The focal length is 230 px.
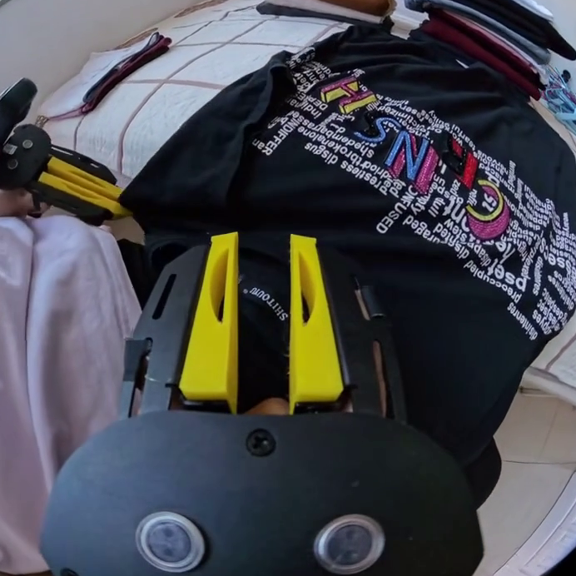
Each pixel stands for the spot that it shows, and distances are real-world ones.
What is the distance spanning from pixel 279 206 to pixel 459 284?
18.8 cm

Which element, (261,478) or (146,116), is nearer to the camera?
(261,478)

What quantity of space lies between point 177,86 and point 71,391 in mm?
405

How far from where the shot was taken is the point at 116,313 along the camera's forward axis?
0.149 metres

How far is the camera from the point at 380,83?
0.708ft

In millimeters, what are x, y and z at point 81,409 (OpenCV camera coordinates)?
(-131, 84, 103)

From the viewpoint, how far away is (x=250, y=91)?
208 millimetres

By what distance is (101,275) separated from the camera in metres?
0.151

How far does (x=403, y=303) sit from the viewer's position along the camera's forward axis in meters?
0.193

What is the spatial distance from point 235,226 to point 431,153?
0.220 m

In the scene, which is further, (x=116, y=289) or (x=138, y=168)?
(x=138, y=168)

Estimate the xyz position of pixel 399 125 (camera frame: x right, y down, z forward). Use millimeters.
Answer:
(126, -170, 199)

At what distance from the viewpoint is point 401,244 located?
0.650 feet

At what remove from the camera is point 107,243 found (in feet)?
0.575

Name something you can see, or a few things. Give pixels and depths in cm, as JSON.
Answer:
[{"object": "shirt", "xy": [408, 194], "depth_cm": 19.1}]

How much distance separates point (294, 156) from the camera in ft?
0.685

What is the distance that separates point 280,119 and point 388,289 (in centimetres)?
20.6
